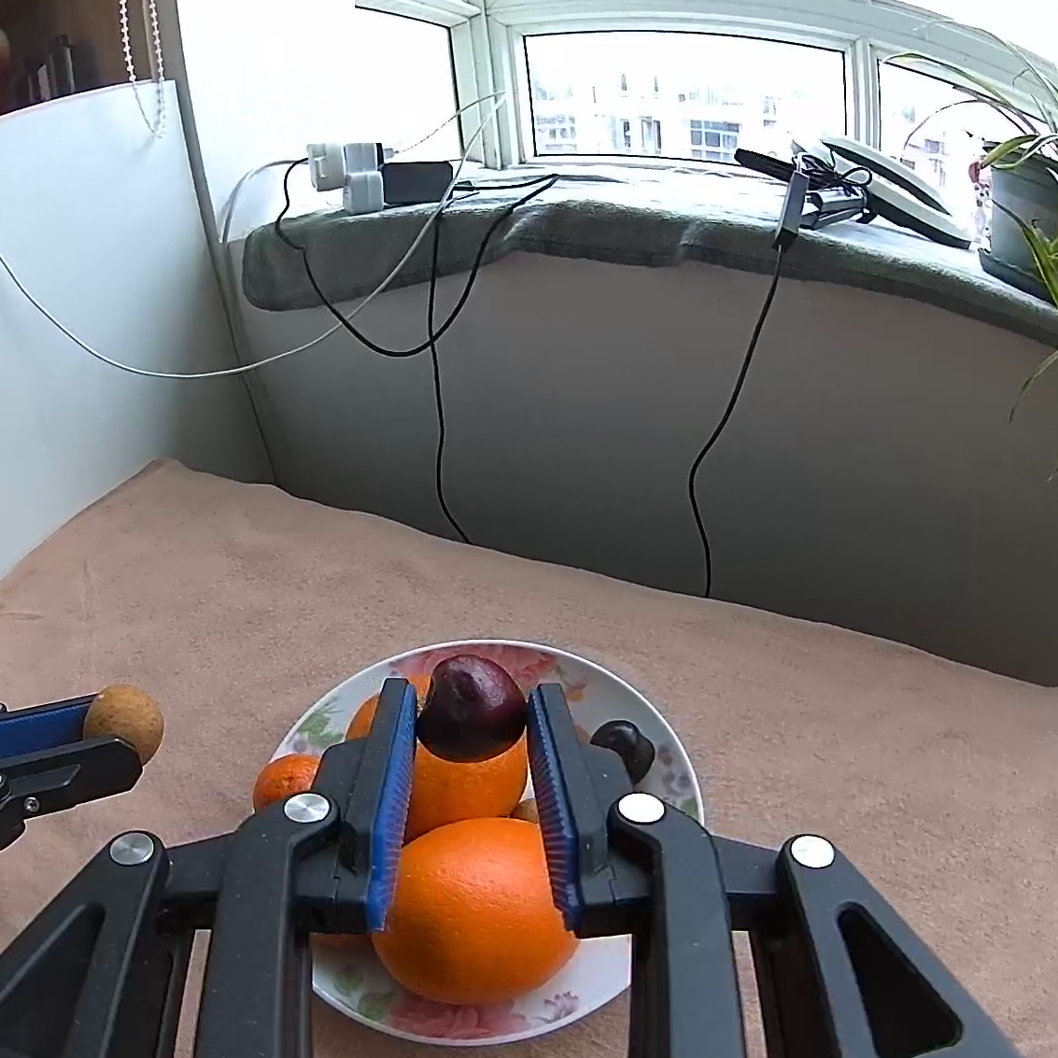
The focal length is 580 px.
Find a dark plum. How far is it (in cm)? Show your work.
Pixel: (473, 703)
Edge pixels: (459, 761), (489, 661)
Size in pixels = sqrt((489 - 459)**2 + (761 - 661)**2) = 104 px
Real size ~ 2.2 cm
Distance = focal length * real size / size in pixels = 580 * 2.2 / 104 = 12.3 cm
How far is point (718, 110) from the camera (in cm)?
77.6
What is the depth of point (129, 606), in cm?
36.3
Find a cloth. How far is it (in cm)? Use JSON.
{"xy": [261, 572], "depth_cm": 37.3}
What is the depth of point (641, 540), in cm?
46.4
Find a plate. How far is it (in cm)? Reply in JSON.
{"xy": [349, 977], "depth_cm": 16.0}
